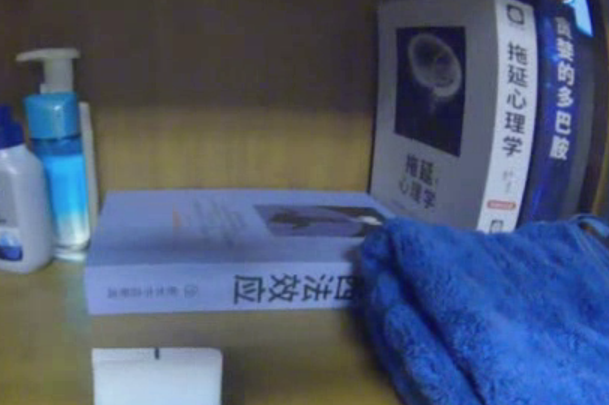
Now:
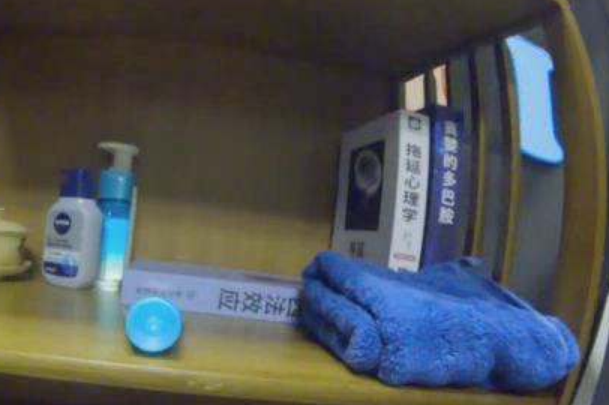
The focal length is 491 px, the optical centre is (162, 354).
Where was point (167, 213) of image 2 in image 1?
[137, 128]
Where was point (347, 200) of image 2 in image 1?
[397, 91]
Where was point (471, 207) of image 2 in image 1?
[594, 137]
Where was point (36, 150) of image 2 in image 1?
out of view
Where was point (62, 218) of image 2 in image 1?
out of view
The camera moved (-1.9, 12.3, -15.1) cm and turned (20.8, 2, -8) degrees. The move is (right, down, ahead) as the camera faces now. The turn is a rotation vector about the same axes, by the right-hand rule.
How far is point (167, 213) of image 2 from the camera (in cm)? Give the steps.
In image 1: (137, 128)
Lens distortion: too large to triangulate
Depth ≈ 57.1 cm
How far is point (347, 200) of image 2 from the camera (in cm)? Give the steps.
In image 1: (397, 91)
Lens distortion: too large to triangulate
Depth ≈ 53.3 cm
